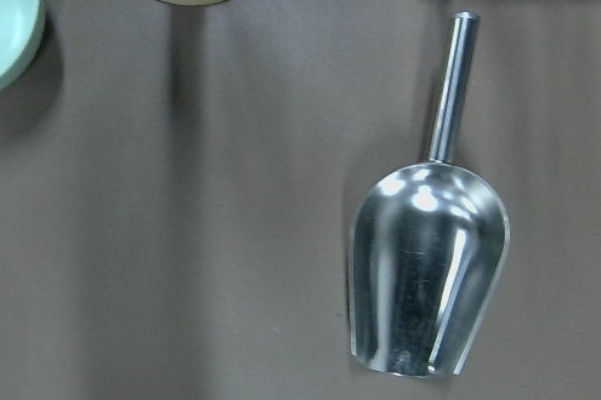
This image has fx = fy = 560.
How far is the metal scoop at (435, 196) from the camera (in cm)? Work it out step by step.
Physical size ≈ 8.4 cm
Endpoints: (384, 177), (509, 224)
Size in pixels = √((509 − 384)² + (224 − 177)²) = 134 px
Depth = focal length × physical size ÷ size in pixels = 560 × 8.4 ÷ 134 = 35.1 cm
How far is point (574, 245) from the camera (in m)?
0.392
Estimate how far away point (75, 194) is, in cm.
40.4
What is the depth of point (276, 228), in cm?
39.9
